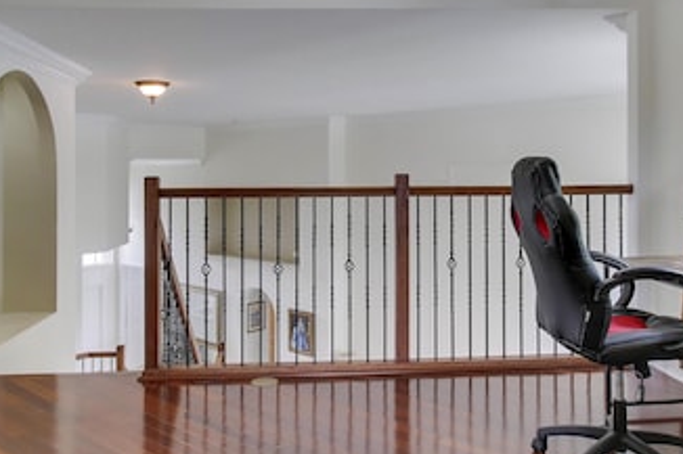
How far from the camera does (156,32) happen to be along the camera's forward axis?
397cm

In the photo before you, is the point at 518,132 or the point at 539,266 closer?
the point at 539,266

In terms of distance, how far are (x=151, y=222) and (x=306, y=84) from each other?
9.34 ft

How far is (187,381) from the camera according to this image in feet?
11.6

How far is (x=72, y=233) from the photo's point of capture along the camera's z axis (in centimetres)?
557

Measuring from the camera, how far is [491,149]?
7.43 metres

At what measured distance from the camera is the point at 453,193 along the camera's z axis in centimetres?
377

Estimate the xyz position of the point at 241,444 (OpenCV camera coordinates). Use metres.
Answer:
(-0.43, 0.92, 2.78)

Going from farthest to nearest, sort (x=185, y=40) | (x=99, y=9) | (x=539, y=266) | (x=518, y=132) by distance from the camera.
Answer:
(x=518, y=132), (x=185, y=40), (x=99, y=9), (x=539, y=266)

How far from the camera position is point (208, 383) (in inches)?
139

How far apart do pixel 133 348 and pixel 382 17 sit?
8.31 meters

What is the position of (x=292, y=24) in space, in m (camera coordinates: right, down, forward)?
(-0.31, -1.26, 3.86)

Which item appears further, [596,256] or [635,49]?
[635,49]

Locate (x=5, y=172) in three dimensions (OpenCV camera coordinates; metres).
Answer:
(-2.85, -0.47, 5.32)

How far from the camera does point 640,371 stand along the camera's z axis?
2.56 metres

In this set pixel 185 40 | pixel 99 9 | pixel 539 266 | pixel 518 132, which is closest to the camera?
pixel 539 266

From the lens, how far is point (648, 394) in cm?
344

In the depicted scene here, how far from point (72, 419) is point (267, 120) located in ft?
21.8

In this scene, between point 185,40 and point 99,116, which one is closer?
point 185,40

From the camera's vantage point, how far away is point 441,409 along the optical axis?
10.5ft

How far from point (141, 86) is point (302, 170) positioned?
12.1 ft

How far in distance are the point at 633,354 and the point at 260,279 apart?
25.1ft

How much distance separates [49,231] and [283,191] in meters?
2.59
